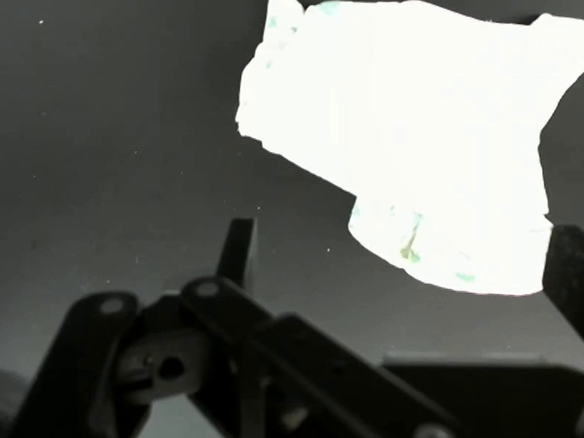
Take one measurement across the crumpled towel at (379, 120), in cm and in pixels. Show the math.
True span ≈ 17.4 cm
Edges: (240, 86), (539, 160)
Apparent span = √((539 − 240)² + (160 − 86)²) = 308 px
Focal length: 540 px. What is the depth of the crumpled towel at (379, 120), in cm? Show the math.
Depth = focal length × true span / apparent span = 540 × 17.4 / 308 = 30.5 cm
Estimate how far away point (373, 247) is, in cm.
34.3
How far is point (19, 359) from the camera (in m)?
0.404
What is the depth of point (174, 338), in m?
0.111
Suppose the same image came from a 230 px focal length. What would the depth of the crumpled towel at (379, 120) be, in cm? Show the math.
Depth = focal length × true span / apparent span = 230 × 17.4 / 308 = 13.0 cm
